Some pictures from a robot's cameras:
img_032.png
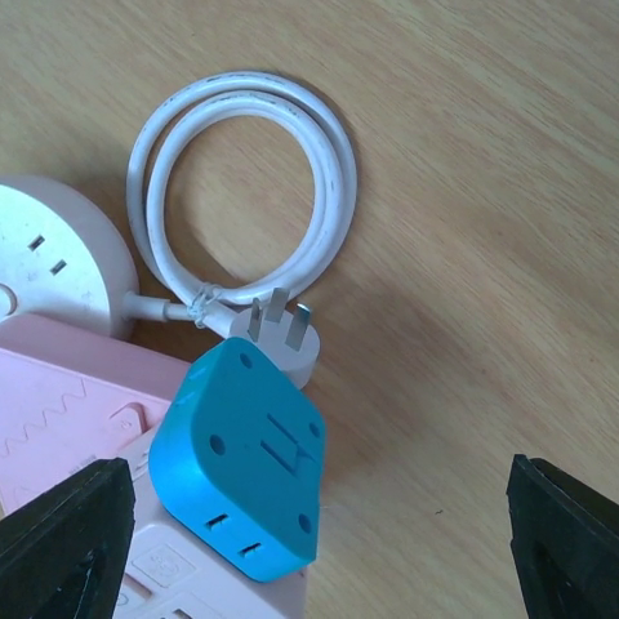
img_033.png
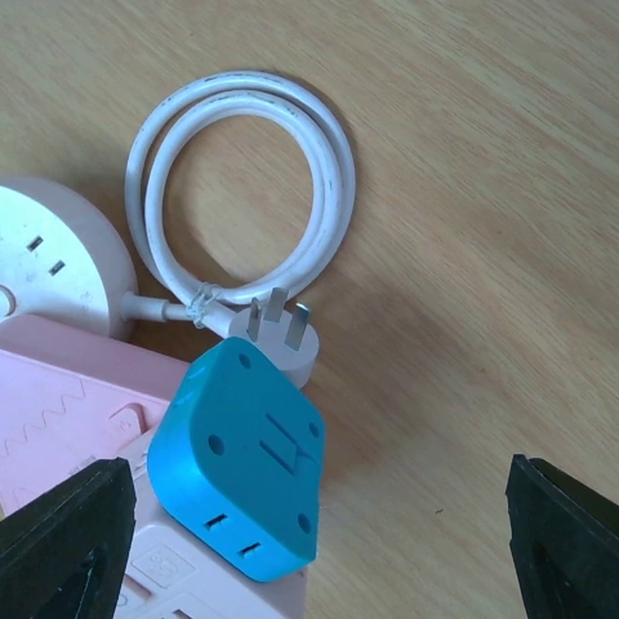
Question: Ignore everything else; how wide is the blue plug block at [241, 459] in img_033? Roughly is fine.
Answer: 6 centimetres

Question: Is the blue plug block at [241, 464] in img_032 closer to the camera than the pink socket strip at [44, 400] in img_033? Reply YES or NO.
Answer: YES

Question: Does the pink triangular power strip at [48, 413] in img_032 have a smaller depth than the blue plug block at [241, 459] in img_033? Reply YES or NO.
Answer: NO

